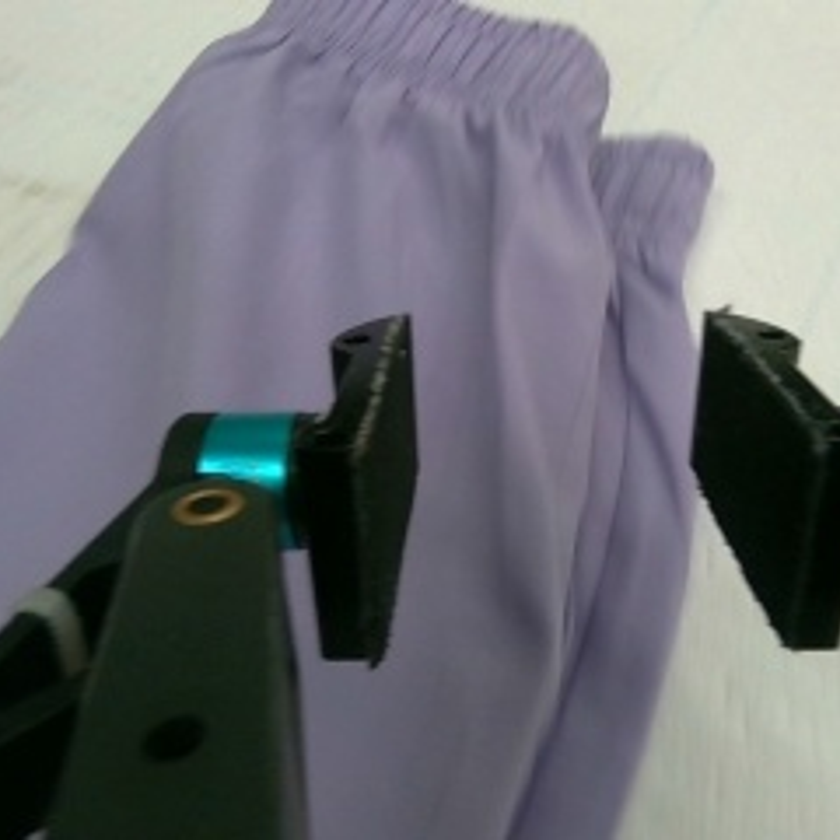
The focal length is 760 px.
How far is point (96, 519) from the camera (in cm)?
17.8
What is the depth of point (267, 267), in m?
0.199
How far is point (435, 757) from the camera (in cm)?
14.4
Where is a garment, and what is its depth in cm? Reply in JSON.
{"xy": [344, 183], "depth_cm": 21.8}
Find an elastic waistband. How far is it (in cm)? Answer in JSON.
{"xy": [649, 169], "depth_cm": 22.6}
